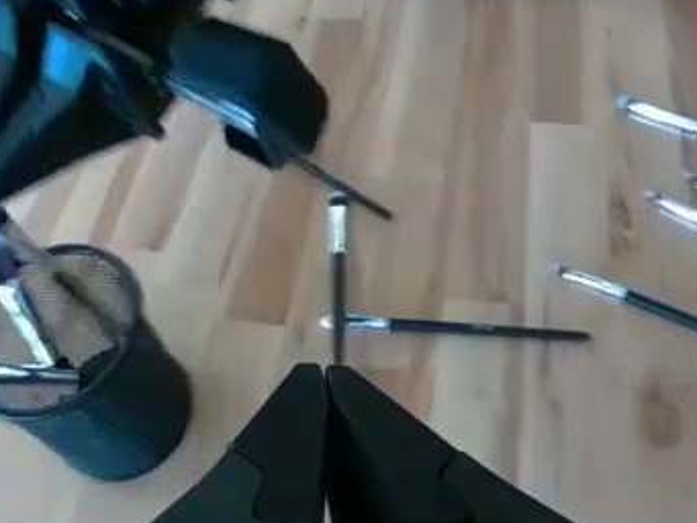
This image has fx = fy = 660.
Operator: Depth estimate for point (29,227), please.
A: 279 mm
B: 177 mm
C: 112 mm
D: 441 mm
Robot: D
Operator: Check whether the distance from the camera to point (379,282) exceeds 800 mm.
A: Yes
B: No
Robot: B
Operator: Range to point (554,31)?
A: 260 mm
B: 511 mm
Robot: B
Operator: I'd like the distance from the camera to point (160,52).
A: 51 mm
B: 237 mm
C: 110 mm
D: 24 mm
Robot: B
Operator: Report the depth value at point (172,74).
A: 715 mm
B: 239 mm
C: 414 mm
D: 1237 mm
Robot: B
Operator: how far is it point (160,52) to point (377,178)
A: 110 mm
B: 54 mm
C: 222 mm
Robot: C
